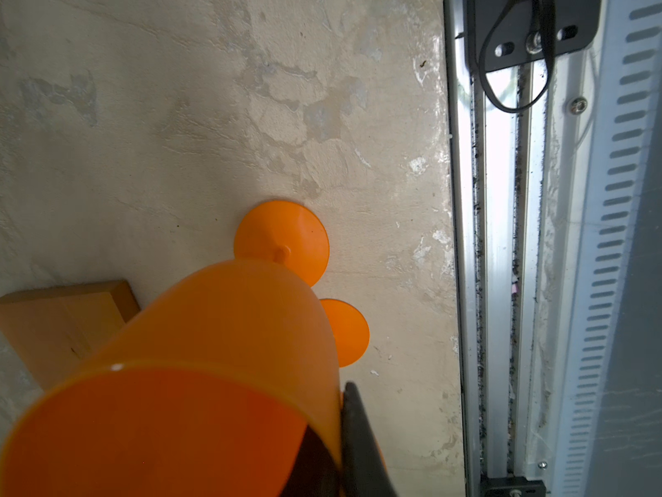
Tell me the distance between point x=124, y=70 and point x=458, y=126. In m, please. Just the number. 0.232
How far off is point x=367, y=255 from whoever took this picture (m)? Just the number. 0.232
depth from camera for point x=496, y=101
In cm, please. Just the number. 16.7
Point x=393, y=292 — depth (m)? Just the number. 0.244
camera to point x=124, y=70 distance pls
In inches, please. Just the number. 7.4
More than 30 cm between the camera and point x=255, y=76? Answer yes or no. No
